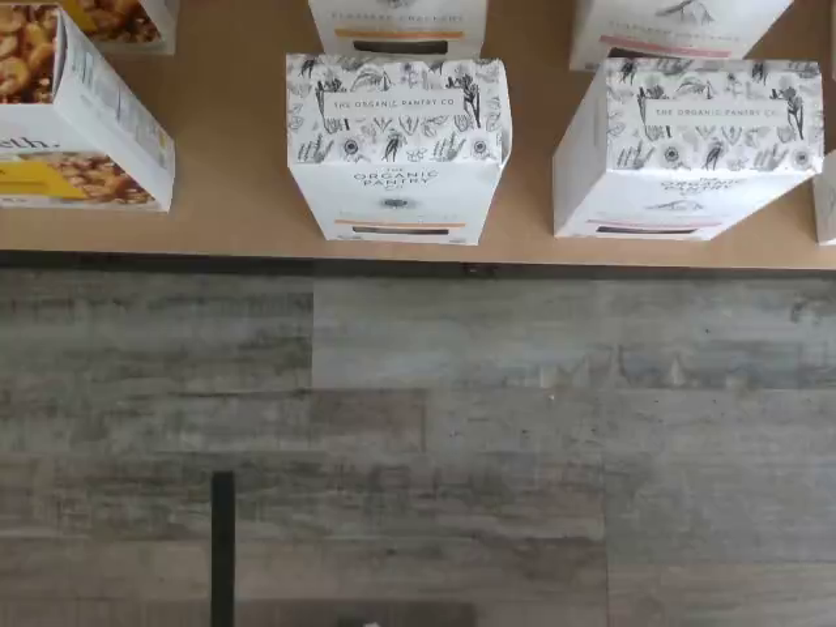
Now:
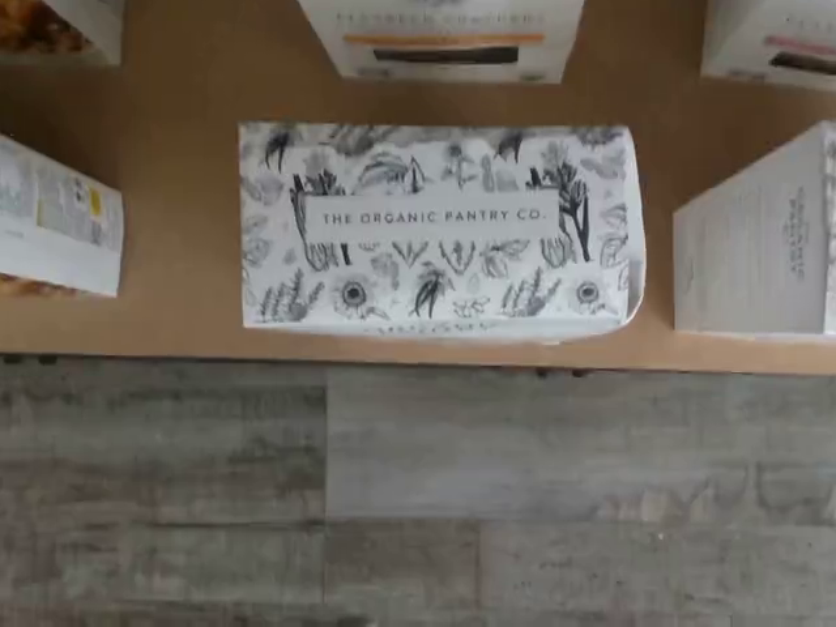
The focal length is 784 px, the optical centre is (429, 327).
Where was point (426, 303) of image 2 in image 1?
[391, 152]
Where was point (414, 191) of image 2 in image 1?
[385, 89]
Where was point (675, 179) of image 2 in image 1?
[554, 137]
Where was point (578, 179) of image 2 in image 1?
[473, 83]
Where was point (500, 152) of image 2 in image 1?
[432, 68]
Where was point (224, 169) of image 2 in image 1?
[246, 126]
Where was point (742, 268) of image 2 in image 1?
[579, 164]
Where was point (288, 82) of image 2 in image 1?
hidden
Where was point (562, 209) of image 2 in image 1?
[465, 99]
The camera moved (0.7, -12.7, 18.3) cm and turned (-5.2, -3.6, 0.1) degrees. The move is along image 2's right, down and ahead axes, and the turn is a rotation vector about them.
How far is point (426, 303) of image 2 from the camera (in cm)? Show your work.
In image 1: (391, 152)
Lens distortion: small
Corrected for the turn = (391, 152) rotated by (5.2, 3.6, -0.1) degrees = (440, 76)
Parallax in y = 76 - 303 = -227 px
Pixels from centre = 76 - 327 = -251 px
Depth = (focal length × move down - pixels from centre × move ahead) / parallax = (784 × (-12.7) - (-251) × 18.3) / (-227) = (-9956.8 - (-4593.3)) / (-227) = -5363.5 / (-227) = 23.6 cm
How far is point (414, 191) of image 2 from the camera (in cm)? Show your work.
In image 1: (385, 89)
Lens distortion: small
Corrected for the turn = (385, 89) rotated by (5.2, 3.6, -0.1) degrees = (433, 9)
Parallax in y = 9 - 191 = -182 px
Pixels from centre = 9 - 327 = -318 px
Depth = (focal length × move down - pixels from centre × move ahead) / parallax = (784 × (-12.7) - (-318) × 18.3) / (-182) = (-9956.8 - (-5819.4)) / (-182) = -4137.4 / (-182) = 22.7 cm
